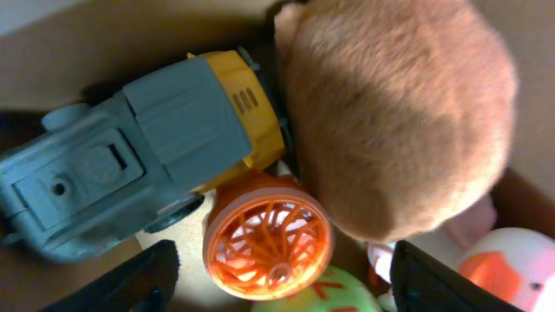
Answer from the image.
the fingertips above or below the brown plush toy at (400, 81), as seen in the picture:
Below.
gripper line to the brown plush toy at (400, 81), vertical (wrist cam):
6cm up.
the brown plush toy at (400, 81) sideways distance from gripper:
4cm right.
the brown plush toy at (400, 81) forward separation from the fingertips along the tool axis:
1cm.
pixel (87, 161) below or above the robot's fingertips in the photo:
Above.
